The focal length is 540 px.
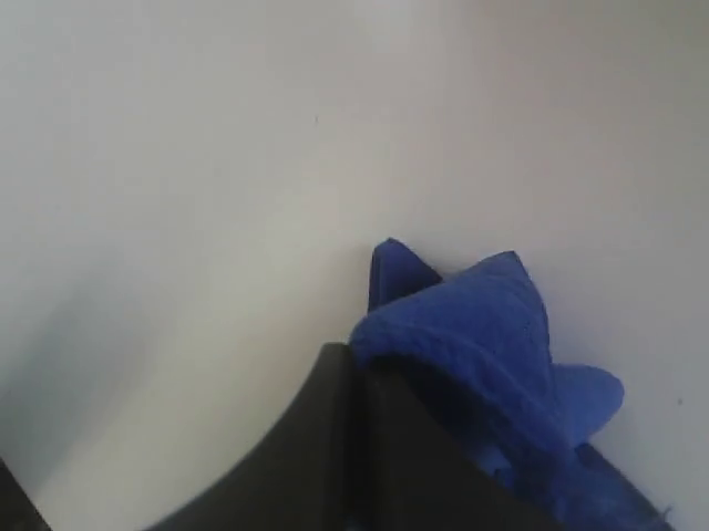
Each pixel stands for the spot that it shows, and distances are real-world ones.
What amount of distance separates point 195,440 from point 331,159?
253 millimetres

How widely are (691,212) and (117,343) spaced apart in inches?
18.09

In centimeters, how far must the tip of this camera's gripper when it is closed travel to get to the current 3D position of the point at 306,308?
32.0

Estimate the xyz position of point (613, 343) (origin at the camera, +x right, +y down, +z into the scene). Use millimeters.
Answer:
(174, 66, 368)

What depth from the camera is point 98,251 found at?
0.511 metres

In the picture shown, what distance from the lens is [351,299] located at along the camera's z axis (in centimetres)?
42.8

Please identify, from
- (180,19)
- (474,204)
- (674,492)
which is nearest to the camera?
(674,492)

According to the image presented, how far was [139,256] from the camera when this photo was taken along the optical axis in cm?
49.7

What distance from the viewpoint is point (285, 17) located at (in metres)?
0.524

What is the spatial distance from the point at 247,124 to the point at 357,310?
206 millimetres

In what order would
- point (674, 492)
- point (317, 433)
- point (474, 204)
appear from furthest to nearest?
point (474, 204) → point (674, 492) → point (317, 433)

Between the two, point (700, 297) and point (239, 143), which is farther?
point (239, 143)

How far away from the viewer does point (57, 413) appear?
475 millimetres

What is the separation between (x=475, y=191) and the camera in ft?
1.391

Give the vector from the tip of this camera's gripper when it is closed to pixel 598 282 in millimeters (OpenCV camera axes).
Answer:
(171, -6, 261)

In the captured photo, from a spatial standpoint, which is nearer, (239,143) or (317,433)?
(317,433)

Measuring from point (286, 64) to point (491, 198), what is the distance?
231mm

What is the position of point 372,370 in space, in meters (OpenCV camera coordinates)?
(0.004, 0.024, 0.103)

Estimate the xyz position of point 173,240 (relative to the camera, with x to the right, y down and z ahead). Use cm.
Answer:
(-16.1, -0.4, 49.1)

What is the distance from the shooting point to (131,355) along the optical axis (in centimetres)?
47.1

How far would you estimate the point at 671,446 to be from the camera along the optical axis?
343 mm

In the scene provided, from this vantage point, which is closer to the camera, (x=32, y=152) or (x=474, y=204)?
(x=474, y=204)

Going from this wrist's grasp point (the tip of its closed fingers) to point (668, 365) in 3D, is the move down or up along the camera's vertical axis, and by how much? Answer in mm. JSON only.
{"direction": "down", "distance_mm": 46}

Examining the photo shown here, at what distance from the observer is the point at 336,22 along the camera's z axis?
50.5 centimetres

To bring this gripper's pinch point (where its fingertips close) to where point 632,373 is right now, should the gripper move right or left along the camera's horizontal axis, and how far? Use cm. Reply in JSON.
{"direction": "right", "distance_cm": 18.3}

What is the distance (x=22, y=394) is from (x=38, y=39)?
38.8cm

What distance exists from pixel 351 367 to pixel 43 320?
49.5 centimetres
